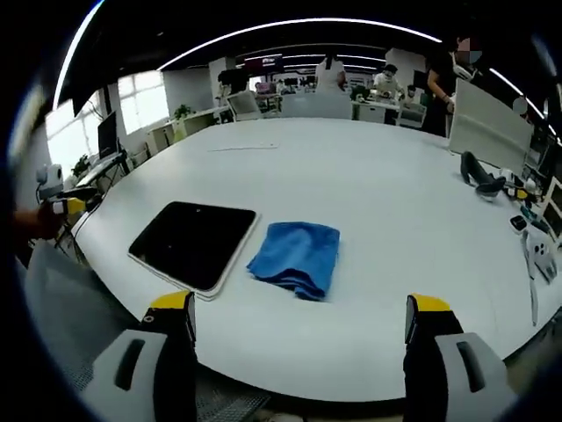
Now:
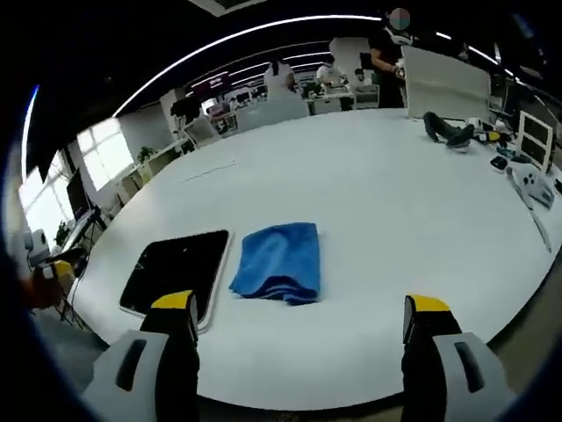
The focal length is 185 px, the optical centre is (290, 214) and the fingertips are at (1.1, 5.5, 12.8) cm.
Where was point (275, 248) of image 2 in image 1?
[299, 243]
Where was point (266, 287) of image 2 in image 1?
[281, 276]
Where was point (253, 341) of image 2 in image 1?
[257, 320]
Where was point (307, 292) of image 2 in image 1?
[317, 291]
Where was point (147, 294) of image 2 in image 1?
[161, 248]
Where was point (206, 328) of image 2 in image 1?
[215, 297]
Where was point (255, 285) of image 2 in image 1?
[272, 271]
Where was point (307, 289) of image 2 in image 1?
[318, 288]
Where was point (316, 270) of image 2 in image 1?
[329, 273]
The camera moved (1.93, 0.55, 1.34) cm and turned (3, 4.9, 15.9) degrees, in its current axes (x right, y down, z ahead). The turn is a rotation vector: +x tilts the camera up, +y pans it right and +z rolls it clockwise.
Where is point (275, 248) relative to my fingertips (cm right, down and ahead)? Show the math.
Match in image 1: (299, 243)
Lens distortion: small
Corrected for the turn = (299, 243) rotated by (-3, -4.9, -15.9) degrees = (292, 251)
Shift in x = 292 - 275 = 17 px
Pixels from centre = 292 - 290 = 2 px
Depth = (focal length · move right - pixels from centre · move ahead) / shift = (185 · 1.93 - 2 · 1.34) / 17 = (357.05 - 2.68) / 17 = 354.37 / 17 = 20.8 cm
Right of the camera = (x - centre x) · depth / focal length = (275 - 290) · 20.8 / 185 = -1.7 cm
Down from the camera = (y - centre y) · depth / focal length = (248 - 214) · 20.8 / 185 = 3.8 cm
From the fingertips = (right, down, depth) - fingertips = (-1.7, 3.8, 20.8) - (1.1, 5.5, 12.8) = (-2.8, -1.7, 8.0) cm
Between the fingers? no
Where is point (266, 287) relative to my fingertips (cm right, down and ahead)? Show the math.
Match in image 1: (281, 276)
Lens distortion: too large to triangulate
Estimated depth ≈ 17.5 cm
Right of the camera ≈ -2.4 cm
Down from the camera ≈ 7.4 cm
From the fingertips = (right, down, depth) - fingertips = (-2.4, 7.4, 17.5) - (1.1, 5.5, 12.8) = (-3.5, 1.9, 4.7) cm
Between the fingers? no
